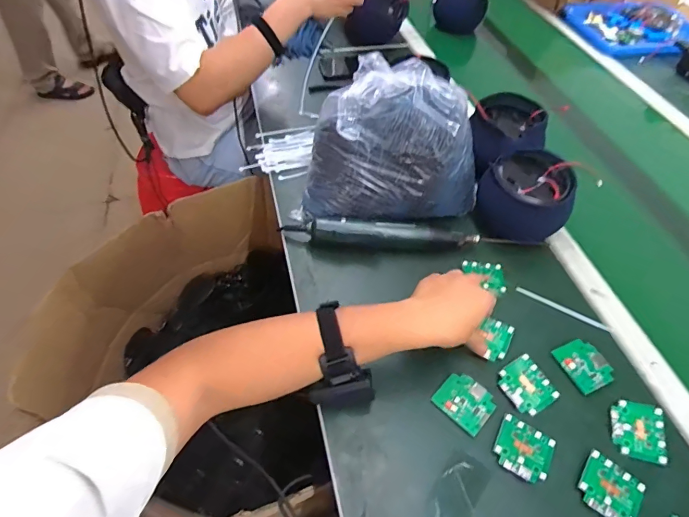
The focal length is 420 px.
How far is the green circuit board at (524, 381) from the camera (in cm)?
49.5
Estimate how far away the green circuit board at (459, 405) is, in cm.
48.6
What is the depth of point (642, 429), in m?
0.466
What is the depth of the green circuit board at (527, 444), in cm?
45.2
